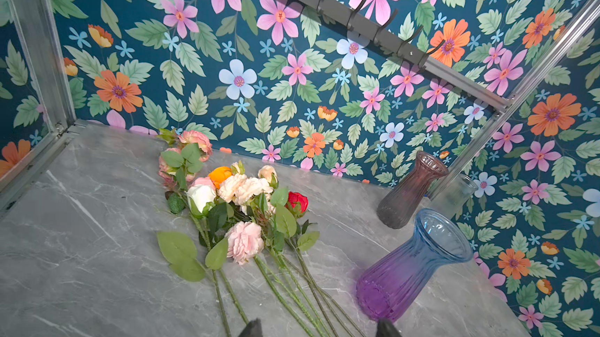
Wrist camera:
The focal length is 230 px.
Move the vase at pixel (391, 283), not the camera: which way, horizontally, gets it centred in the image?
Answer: left
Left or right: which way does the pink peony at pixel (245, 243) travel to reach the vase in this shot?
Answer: right
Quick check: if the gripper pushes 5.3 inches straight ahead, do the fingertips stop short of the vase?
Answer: yes
